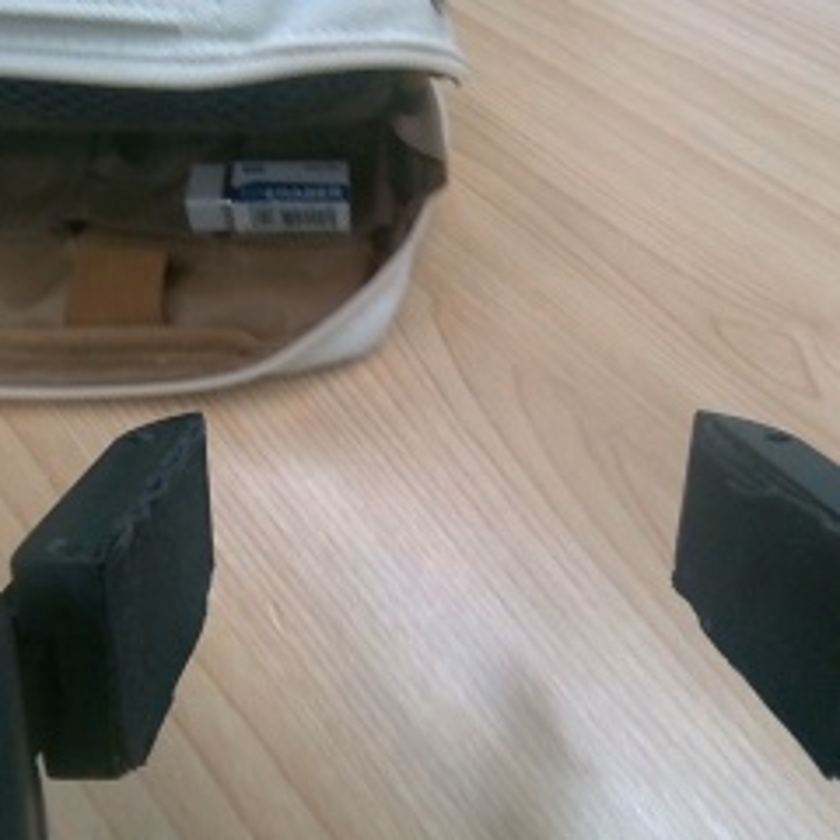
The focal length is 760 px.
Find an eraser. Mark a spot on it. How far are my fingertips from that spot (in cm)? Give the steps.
Where the fingertips would meet: pixel (440, 463), depth: about 11.2 cm
Eraser: pixel (267, 197), depth: about 20.0 cm
Ahead = object depth - fingertip depth = 20.0 - 11.2 = 8.8 cm
Right of the fingertips: about -3.8 cm
Down from the fingertips: about -6.5 cm
Distance = sqrt(ahead^2 + right^2 + down^2) = sqrt(8.8^2 + (-3.8)^2 + (-6.5)^2) = 11.6 cm
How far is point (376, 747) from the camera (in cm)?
14.7
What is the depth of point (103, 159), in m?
0.220
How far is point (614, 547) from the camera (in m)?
0.165
